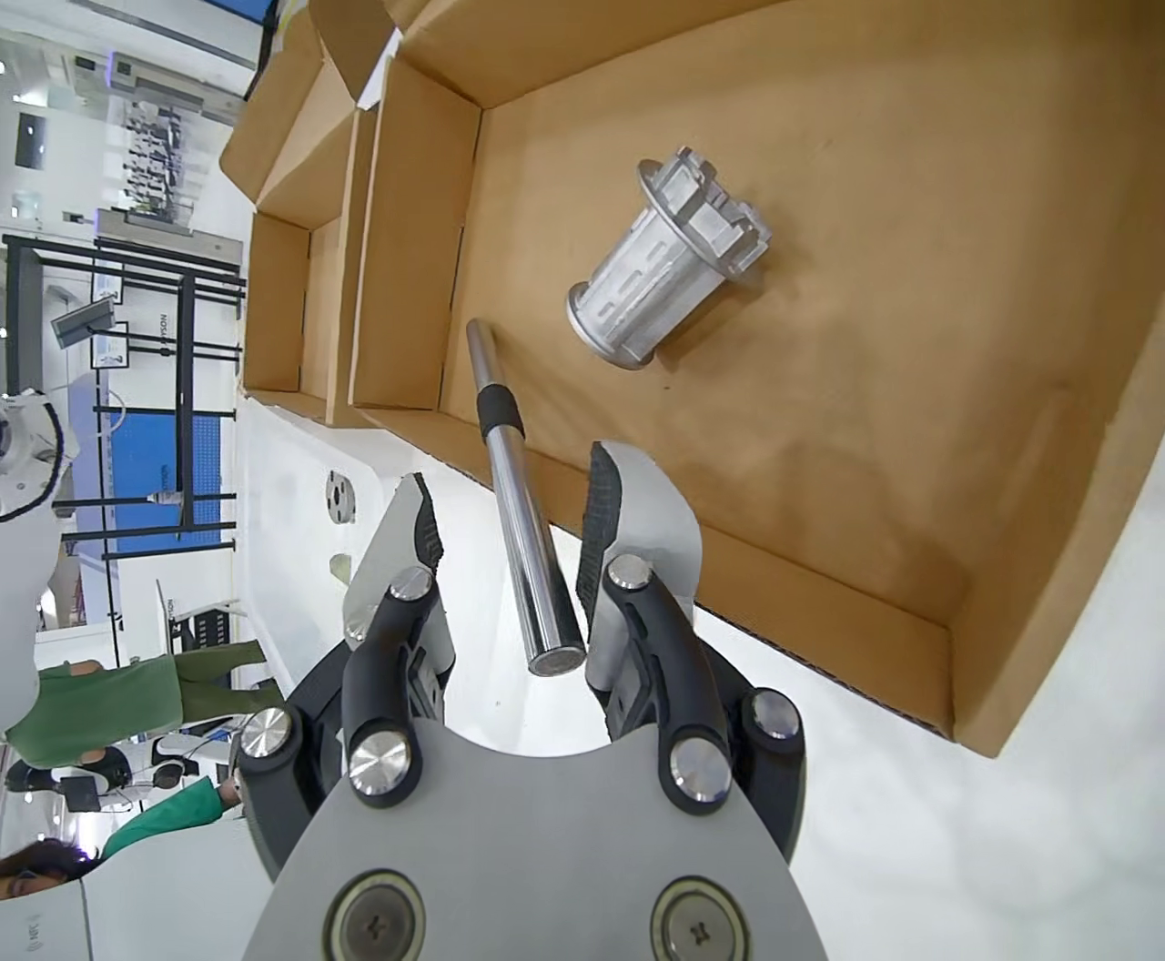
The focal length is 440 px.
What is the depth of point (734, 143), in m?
0.164
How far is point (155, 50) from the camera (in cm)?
279.5
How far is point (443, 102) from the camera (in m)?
0.254
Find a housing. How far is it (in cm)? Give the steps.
Position in the image: (669, 260)
Edge pixels: (576, 333), (725, 189)
Size in pixels = √((725 − 576)² + (333 − 189)²) = 207 px
True size ≈ 6.9 cm
Depth = focal length × true size / size in pixels = 440 × 6.9 / 207 = 14.7 cm
